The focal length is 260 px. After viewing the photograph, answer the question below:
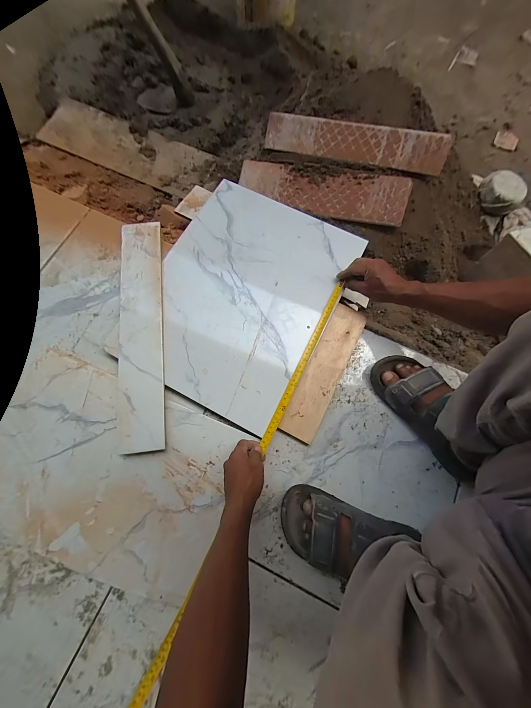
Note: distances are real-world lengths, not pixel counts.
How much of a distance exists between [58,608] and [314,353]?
63.9cm

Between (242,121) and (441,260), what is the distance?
0.953 m

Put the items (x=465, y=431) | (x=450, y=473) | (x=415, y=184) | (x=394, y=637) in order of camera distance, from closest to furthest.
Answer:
(x=394, y=637) < (x=465, y=431) < (x=450, y=473) < (x=415, y=184)

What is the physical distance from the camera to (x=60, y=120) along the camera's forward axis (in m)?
0.897

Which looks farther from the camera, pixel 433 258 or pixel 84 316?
pixel 433 258

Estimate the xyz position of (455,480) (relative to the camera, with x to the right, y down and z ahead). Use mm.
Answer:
(366, 244, 497)

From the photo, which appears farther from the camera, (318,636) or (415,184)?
(415,184)

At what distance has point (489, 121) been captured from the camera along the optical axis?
1129mm

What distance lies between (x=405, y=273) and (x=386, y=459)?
52.9 cm

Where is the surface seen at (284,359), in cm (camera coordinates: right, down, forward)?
(3.8, 1.1, 52.8)

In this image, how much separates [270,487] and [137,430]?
0.889 feet

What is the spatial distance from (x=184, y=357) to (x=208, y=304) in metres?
0.126

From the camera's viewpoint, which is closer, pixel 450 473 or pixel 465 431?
pixel 465 431

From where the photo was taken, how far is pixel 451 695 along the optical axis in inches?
4.53

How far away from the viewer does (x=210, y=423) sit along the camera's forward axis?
512mm

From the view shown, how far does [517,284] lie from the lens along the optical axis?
36.2cm

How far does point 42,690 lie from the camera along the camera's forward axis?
0.417 metres

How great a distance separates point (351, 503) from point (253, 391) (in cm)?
27.5

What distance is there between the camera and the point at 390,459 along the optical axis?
50.9 cm

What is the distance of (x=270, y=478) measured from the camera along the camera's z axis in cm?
49.6

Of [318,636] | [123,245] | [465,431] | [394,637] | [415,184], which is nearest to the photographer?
[394,637]

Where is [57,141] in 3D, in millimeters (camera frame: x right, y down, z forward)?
(-710, -726, 881)

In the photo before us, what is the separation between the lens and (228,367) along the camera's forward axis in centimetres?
52.2
